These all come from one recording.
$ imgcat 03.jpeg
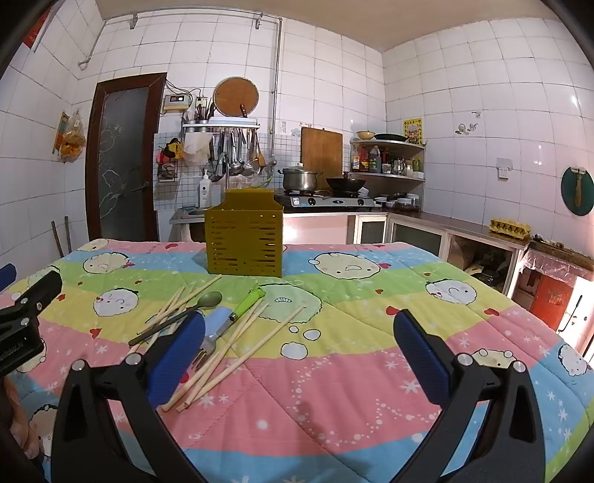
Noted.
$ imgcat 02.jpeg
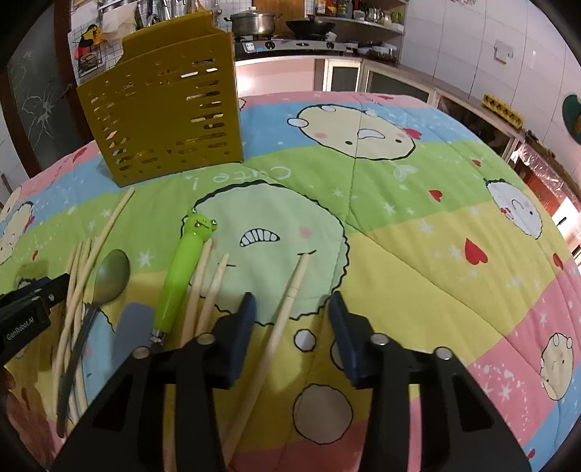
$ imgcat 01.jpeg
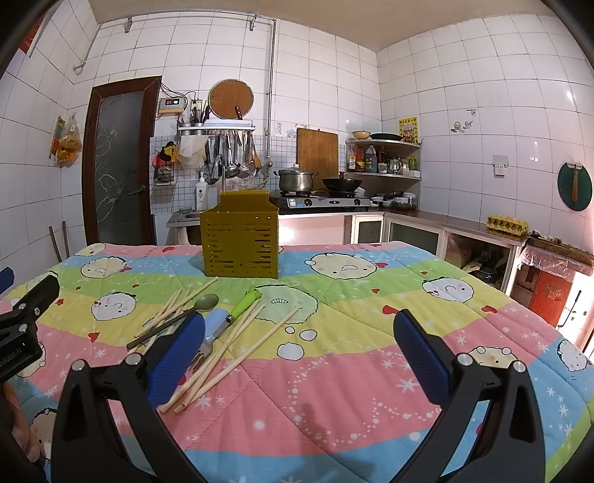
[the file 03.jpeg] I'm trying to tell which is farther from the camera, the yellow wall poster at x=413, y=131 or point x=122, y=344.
the yellow wall poster at x=413, y=131
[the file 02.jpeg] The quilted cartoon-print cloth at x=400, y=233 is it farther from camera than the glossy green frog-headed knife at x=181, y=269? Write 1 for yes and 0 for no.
1
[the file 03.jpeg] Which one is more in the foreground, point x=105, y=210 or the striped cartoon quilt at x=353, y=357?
the striped cartoon quilt at x=353, y=357
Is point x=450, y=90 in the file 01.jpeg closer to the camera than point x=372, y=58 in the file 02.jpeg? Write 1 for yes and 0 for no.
0
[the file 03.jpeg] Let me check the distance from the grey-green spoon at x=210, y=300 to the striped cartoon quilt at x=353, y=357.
approx. 0.218m
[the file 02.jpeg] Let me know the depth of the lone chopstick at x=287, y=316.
approx. 0.115m
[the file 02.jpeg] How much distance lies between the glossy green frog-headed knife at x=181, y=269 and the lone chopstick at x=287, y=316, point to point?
approx. 0.067m
